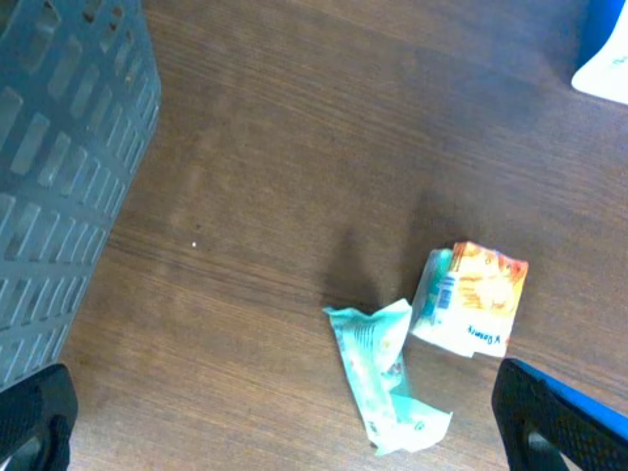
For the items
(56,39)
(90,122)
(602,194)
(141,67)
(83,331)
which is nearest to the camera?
(56,39)

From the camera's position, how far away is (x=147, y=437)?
333mm

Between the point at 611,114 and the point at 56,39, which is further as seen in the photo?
the point at 611,114

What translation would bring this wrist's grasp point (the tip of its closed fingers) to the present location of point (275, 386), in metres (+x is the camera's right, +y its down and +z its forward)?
(-0.026, 0.091, 0.256)

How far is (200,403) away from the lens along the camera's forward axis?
0.342m

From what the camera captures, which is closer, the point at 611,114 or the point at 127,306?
the point at 127,306

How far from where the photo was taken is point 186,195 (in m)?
0.363

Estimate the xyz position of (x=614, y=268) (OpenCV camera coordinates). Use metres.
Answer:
(0.272, 0.030, 0.399)

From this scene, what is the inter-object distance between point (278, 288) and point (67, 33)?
0.797 feet

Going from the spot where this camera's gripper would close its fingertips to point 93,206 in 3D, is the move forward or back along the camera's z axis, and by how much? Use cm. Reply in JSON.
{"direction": "forward", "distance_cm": 18.3}

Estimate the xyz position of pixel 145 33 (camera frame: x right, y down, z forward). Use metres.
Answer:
(-0.106, -0.127, 0.260)

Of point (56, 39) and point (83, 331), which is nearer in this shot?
point (56, 39)

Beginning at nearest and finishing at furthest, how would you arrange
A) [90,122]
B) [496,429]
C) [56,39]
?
[56,39], [90,122], [496,429]

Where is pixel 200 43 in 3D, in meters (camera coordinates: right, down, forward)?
(-0.105, -0.177, 0.385)

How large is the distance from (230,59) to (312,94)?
0.082m

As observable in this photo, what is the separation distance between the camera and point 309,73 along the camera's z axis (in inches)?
15.47

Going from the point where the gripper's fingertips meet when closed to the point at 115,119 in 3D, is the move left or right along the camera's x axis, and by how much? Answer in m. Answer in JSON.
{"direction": "left", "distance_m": 0.119}

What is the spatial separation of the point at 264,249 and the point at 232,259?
0.029 m

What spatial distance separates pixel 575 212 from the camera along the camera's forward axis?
0.403m

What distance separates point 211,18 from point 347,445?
0.397 metres

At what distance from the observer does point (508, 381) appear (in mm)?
94

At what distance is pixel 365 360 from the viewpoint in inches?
12.81

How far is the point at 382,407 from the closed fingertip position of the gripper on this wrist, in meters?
0.246

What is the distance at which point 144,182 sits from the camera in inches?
14.19

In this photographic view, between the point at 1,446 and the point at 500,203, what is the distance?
0.401m

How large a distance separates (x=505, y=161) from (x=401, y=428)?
254mm

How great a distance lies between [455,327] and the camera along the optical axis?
32.2 centimetres
